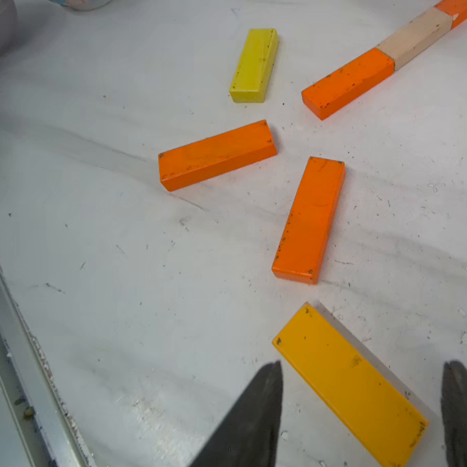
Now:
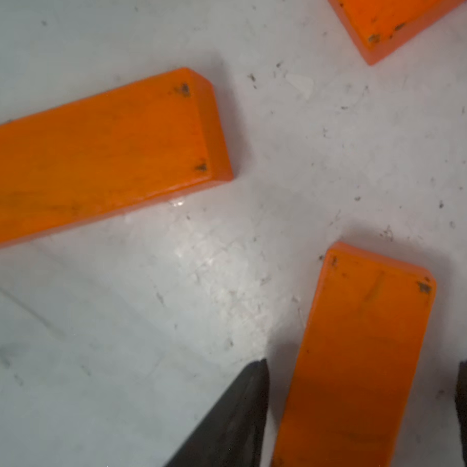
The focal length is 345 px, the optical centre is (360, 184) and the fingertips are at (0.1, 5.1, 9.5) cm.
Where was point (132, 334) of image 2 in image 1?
[236, 206]
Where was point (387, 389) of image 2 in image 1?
[329, 190]
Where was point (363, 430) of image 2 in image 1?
[320, 203]
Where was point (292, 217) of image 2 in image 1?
[297, 162]
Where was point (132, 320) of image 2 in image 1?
[236, 201]
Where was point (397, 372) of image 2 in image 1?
[333, 185]
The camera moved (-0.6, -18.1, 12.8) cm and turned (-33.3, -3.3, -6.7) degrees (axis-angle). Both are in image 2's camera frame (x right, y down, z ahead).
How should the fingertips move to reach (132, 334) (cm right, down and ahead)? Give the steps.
Same point in image 1: (236, 206)
Lens distortion: small
Without the rotation = (236, 206) rotated by (33.3, 3.3, 6.7) degrees = (252, -27)
Parallax in y = -27 − 334 = -361 px
Pixels from centre = -27 − 184 = -211 px
Depth = (focal length × move down − pixels from centre × move ahead) / parallax = (345 × (-18.1) − (-211) × 12.8) / (-361) = (-6244.5 − (-2700.8)) / (-361) = -3543.7 / (-361) = 9.8 cm
Right of the camera ≈ -6.5 cm
Down from the camera ≈ 4.0 cm
Offset = (right, down, depth) − fingertips = (-6.5, 4.0, 9.8) − (0.1, 5.1, 9.5) = (-6.6, -1.1, 0.3) cm
If I closed now, would that point be between the fingertips? no
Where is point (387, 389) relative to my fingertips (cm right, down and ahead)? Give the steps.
Same point in image 1: (329, 190)
Lens distortion: small
Without the rotation = (329, 190) rotated by (33.3, 3.3, 6.7) degrees = (359, -37)
Parallax in y = -37 − 389 = -426 px
Pixels from centre = -37 − 184 = -221 px
Depth = (focal length × move down − pixels from centre × move ahead) / parallax = (345 × (-18.1) − (-221) × 12.8) / (-426) = (-6244.5 − (-2828.8)) / (-426) = -3415.7 / (-426) = 8.0 cm
Right of the camera ≈ 0.6 cm
Down from the camera ≈ 4.4 cm
Offset = (right, down, depth) − fingertips = (0.6, 4.4, 8.0) − (0.1, 5.1, 9.5) = (0.5, -0.7, -1.5) cm
If I closed now, would that point be between the fingertips? maybe
